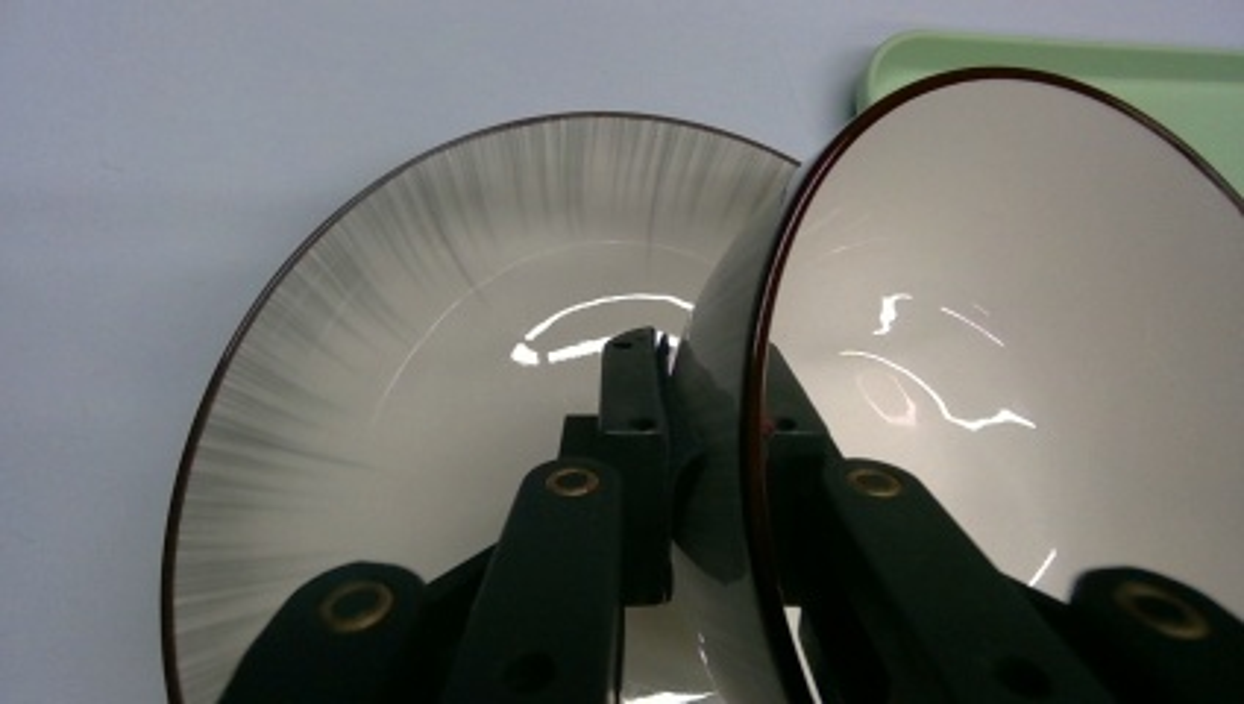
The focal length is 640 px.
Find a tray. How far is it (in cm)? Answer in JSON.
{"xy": [1177, 80], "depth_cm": 27.3}
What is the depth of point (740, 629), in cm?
7.4
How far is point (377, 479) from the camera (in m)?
0.135
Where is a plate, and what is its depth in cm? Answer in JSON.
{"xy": [538, 242], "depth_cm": 15.5}
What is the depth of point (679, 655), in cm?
13.9
